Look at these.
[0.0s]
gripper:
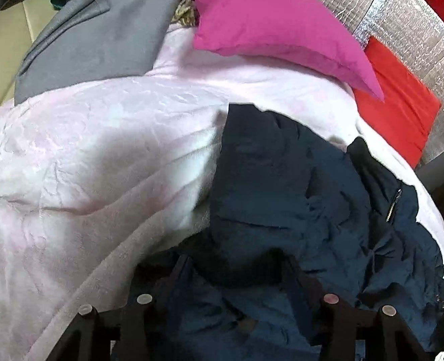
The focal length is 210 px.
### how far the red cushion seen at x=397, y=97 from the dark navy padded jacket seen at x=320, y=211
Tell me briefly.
~67.4 centimeters

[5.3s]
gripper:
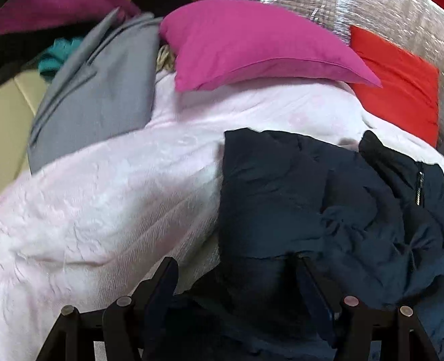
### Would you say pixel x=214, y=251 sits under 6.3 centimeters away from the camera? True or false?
False

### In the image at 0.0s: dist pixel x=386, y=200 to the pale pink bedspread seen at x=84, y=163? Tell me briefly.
Straight line: 36.1 centimeters.

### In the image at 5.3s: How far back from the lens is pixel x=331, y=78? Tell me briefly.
Pixel x=331, y=78 sits about 31.8 centimeters away.

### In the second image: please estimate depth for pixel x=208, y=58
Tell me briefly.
I'd estimate 23.3 centimeters.

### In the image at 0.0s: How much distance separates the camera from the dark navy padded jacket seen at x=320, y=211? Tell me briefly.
It's about 14.5 centimeters away.

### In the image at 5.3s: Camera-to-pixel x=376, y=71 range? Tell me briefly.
Close to 45.0 centimeters.

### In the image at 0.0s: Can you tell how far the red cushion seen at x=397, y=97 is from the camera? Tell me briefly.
Maybe 46.4 centimeters.

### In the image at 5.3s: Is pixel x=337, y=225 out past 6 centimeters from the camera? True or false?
True

